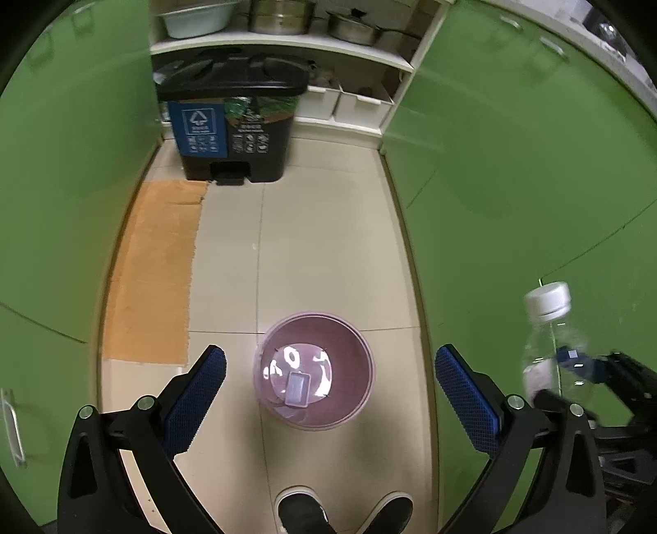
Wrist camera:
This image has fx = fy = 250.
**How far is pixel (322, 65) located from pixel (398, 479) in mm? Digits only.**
1510

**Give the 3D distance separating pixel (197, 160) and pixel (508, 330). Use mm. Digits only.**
922

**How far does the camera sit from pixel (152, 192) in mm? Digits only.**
669

